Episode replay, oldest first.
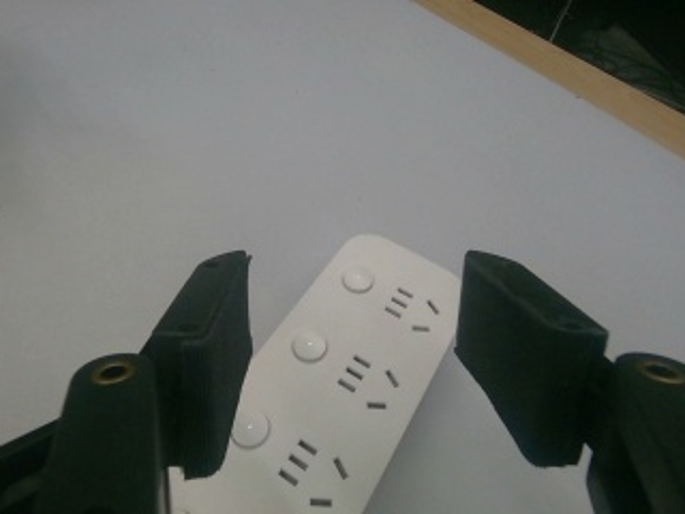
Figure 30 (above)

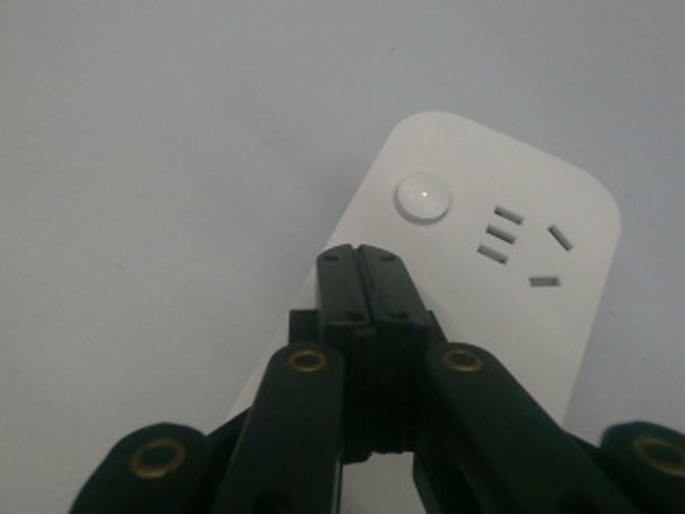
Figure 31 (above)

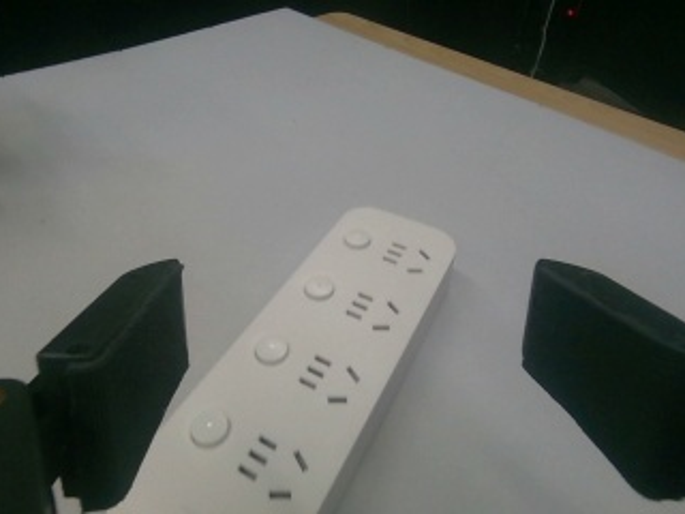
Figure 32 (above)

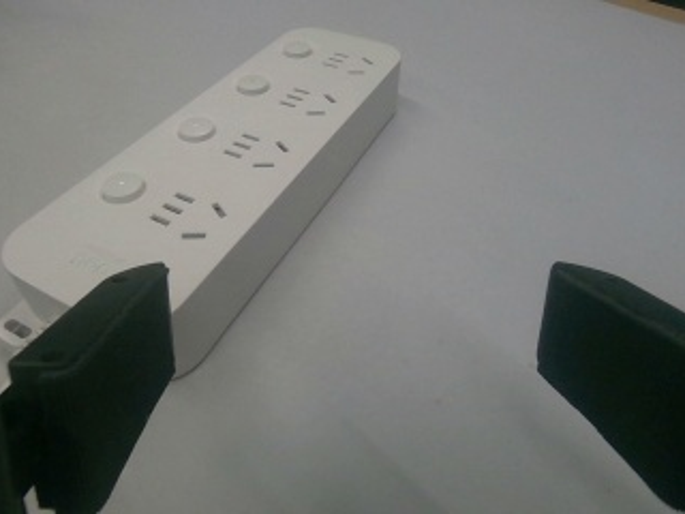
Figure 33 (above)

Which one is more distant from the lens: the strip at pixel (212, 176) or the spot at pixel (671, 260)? The farther one is the spot at pixel (671, 260).
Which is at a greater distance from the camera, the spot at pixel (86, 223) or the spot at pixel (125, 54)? the spot at pixel (125, 54)
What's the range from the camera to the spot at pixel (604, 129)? 10.5 inches.
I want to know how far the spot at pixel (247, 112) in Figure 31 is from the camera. Looks like 6.8 inches.
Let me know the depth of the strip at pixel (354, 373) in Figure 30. Somewhere near 7.7 inches.
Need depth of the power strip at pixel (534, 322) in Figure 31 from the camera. The power strip at pixel (534, 322) in Figure 31 sits about 4.6 inches away.
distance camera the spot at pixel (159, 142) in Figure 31 Its depth is about 6.4 inches.
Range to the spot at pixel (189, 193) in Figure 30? Depth: 11.4 inches.
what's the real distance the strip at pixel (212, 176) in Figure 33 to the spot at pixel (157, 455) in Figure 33 The distance is about 3.7 inches.
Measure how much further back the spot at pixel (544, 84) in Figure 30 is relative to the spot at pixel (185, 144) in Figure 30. Just about 3.9 inches.
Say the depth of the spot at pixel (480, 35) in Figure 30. 18.1 inches, roughly.
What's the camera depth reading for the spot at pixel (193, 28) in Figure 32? Close to 25.6 inches.
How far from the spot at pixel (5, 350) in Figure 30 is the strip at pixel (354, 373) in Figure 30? Looks like 6.6 inches.
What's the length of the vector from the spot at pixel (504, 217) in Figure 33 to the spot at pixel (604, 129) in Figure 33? The distance is about 4.1 inches.
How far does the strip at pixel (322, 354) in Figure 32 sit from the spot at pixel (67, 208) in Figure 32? About 9.1 inches apart.
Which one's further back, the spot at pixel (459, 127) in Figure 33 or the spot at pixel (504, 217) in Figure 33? The spot at pixel (459, 127) in Figure 33 is further away.
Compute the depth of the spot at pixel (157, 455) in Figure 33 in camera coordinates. 5.1 inches or so.
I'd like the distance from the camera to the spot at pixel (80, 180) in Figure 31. It's 6.1 inches away.
